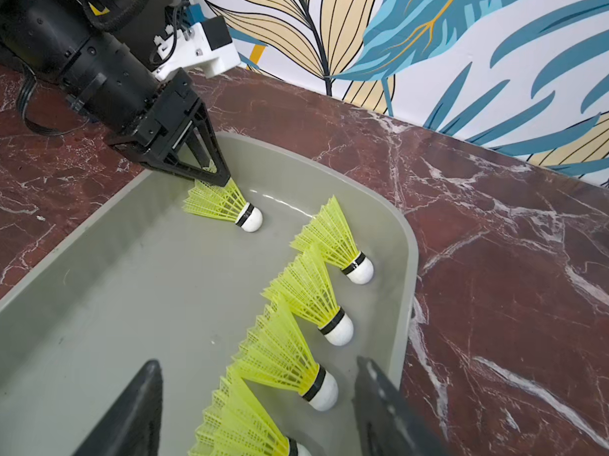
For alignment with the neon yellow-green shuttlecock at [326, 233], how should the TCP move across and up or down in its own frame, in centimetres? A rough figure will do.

right: 6 / down: 9

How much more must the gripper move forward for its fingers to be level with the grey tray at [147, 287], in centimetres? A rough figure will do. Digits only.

18

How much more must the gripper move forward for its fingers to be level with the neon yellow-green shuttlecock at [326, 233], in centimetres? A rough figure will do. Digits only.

20

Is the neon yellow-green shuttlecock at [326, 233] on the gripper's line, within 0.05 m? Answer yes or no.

no

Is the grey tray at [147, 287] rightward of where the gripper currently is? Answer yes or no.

no

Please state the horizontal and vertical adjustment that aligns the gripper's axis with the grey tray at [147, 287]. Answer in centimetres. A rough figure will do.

left: 10 / down: 13

